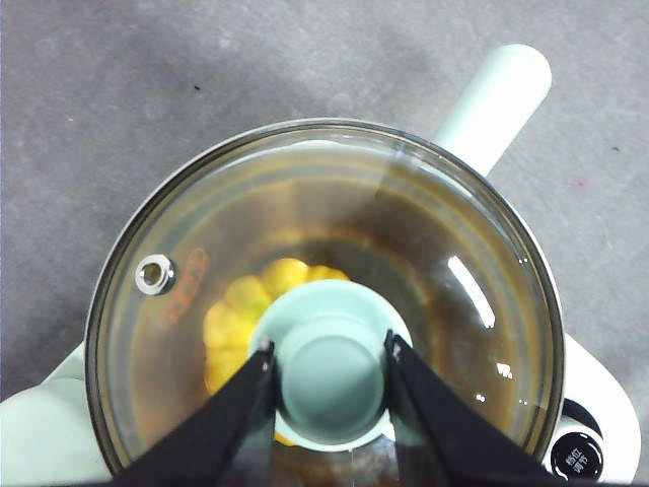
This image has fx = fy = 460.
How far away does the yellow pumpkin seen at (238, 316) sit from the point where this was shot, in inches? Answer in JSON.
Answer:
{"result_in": 6.1}
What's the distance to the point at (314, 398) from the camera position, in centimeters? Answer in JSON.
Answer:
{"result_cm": 10.2}
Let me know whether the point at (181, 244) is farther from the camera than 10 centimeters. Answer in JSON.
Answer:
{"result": true}
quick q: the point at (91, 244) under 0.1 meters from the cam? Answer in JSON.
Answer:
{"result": false}
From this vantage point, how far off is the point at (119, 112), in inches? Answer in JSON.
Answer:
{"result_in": 12.3}
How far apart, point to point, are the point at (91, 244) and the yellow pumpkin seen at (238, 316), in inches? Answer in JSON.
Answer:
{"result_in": 7.5}
